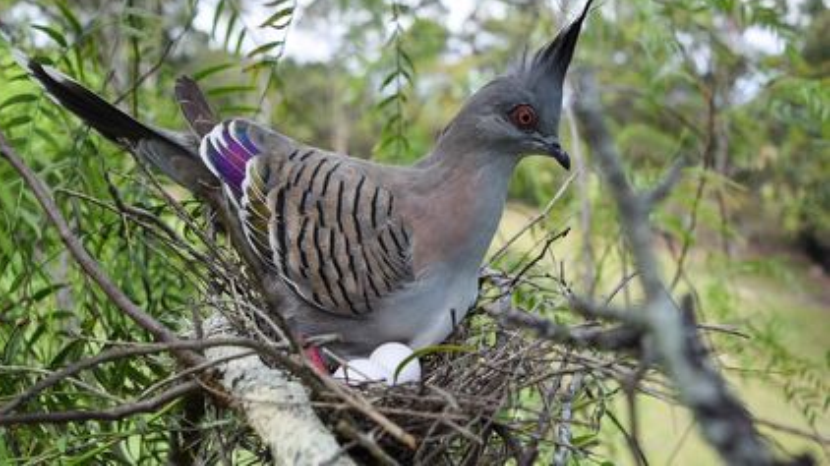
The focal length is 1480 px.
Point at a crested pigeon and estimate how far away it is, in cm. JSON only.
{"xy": [356, 205], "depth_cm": 77.8}
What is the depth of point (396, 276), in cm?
76.6
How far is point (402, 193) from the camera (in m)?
0.796
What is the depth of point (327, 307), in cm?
76.9
